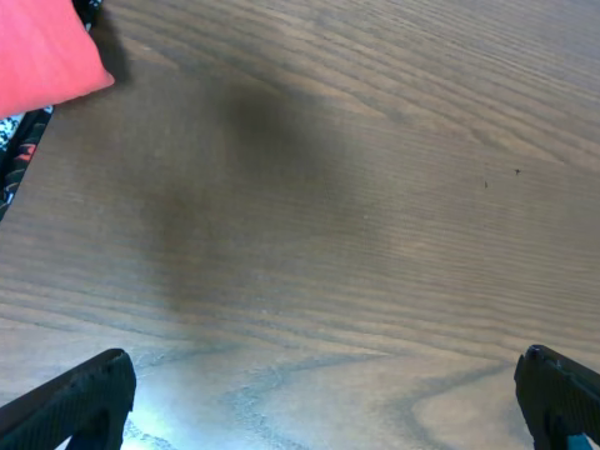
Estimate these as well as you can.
**Question:** What's the forward offset of the red garment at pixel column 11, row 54 from the fingertips along the tool axis?
**Answer:** The approach depth from the fingertips to the red garment is about 14 centimeters.

**Question:** Relative to the hand, does the red garment fall on the left or right?
**Answer:** Relative to the gripper, the red garment is on the left.

